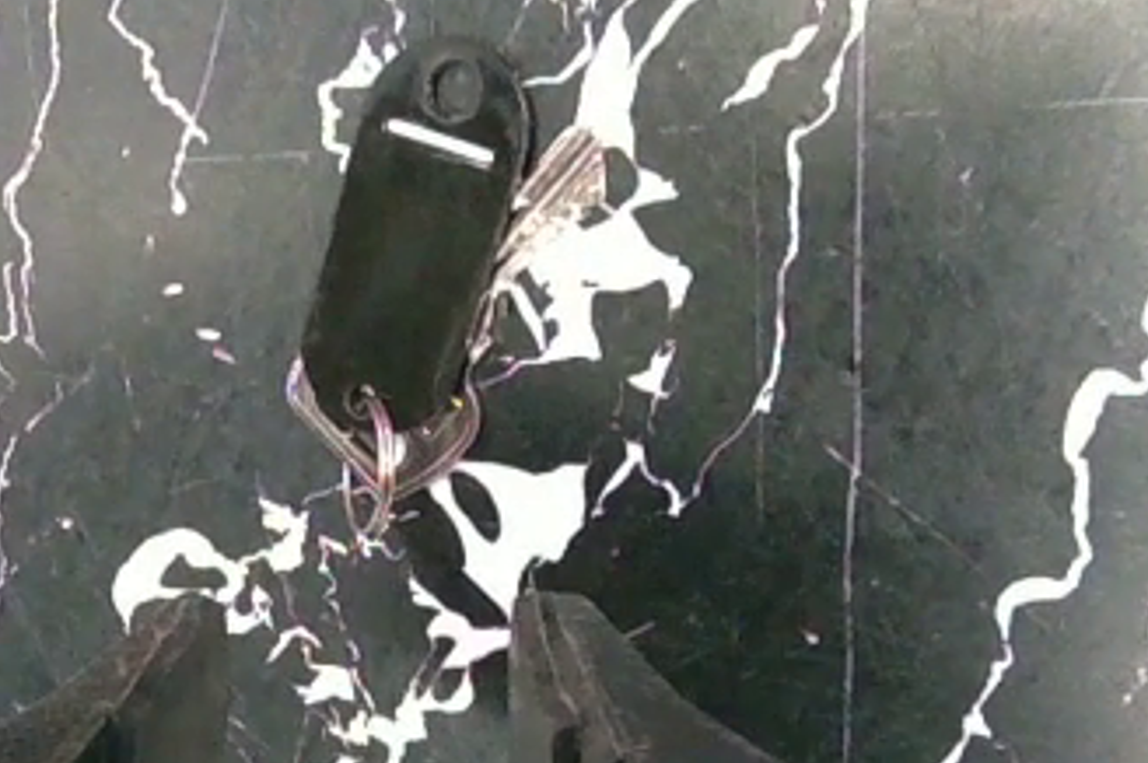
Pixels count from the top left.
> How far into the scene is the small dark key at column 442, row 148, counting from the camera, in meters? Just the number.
0.164
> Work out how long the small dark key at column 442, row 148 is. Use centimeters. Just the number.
4.7
